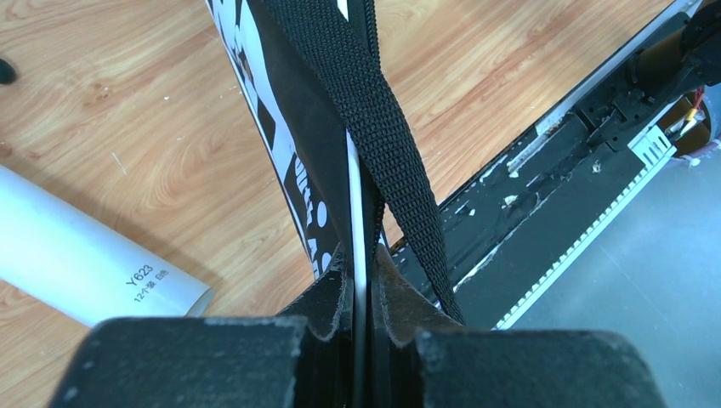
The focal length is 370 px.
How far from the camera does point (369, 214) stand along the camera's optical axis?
0.105 metres

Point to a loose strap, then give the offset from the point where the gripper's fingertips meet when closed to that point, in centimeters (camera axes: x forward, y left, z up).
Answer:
(383,127), offset (-4.7, -0.6, 4.0)

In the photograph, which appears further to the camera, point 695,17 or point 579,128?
point 579,128

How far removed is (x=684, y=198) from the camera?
16.05 inches

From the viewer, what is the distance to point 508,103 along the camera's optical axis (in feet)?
1.274

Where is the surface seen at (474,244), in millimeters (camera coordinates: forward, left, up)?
(363, -105, -36)

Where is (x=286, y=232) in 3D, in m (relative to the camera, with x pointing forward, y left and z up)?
(0.335, 0.074, -0.023)

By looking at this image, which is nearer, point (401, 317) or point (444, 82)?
point (401, 317)

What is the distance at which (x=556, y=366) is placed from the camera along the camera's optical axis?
32 millimetres

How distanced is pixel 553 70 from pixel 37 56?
50.2 cm

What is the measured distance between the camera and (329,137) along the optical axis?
0.369 feet

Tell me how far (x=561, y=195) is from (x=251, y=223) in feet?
1.026

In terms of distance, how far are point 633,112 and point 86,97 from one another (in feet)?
1.798

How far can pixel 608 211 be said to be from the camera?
1.278 feet

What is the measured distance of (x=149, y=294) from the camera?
25.5 centimetres

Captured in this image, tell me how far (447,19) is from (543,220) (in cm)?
23.5

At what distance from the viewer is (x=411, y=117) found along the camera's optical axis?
0.368 metres

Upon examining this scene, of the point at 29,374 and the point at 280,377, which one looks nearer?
the point at 280,377
